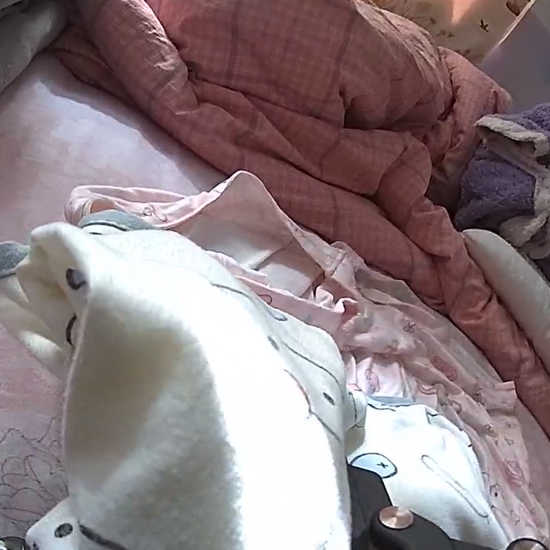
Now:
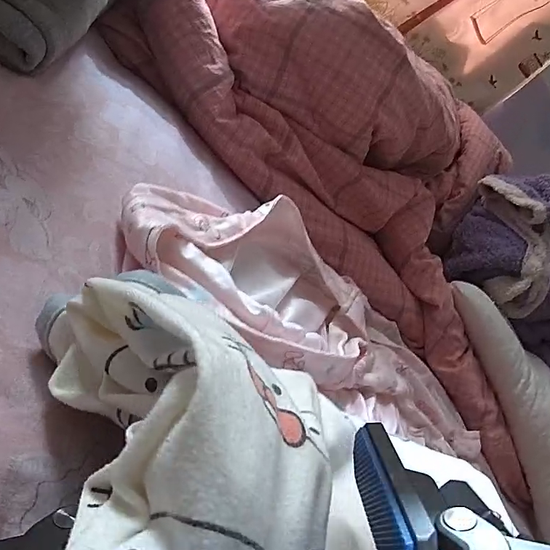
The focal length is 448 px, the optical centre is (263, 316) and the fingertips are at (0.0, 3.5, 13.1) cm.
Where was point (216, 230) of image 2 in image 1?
[162, 215]
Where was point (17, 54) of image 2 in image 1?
out of view
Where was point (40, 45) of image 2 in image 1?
out of view
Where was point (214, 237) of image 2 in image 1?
[160, 220]
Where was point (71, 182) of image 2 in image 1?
[16, 198]
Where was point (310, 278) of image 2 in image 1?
[294, 248]
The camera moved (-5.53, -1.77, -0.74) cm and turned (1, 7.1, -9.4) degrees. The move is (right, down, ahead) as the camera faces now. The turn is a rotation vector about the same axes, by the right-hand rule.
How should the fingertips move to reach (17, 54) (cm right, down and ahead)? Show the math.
In image 1: out of view, so can't triangulate
Depth by eye ~ 20.9 cm
Right of the camera ~ -15.0 cm
Down from the camera ~ -16.1 cm
From the fingertips = (right, down, depth) - fingertips = (-15.0, -16.1, 20.9) - (0.0, 3.5, 13.1) = (-15.0, -19.6, 7.8) cm
Between the fingers? no
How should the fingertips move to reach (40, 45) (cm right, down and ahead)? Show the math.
In image 1: out of view, so can't triangulate
Depth by eye ~ 21.2 cm
Right of the camera ~ -13.6 cm
Down from the camera ~ -16.6 cm
From the fingertips = (right, down, depth) - fingertips = (-13.6, -16.6, 21.2) - (0.0, 3.5, 13.1) = (-13.6, -20.1, 8.1) cm
Between the fingers? no
